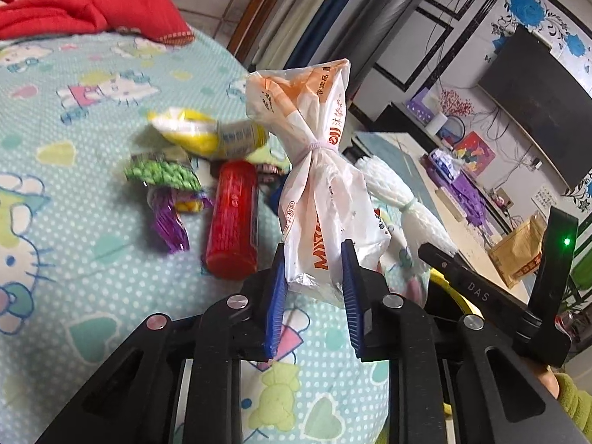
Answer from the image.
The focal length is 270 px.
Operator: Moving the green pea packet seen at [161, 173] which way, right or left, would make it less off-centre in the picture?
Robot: right
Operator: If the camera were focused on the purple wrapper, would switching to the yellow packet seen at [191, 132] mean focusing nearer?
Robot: no
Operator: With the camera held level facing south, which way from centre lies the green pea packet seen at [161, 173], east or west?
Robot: east
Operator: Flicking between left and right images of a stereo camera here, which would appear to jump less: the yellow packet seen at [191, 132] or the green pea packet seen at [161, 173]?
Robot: the yellow packet
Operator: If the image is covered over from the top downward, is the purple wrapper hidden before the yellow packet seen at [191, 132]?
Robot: no
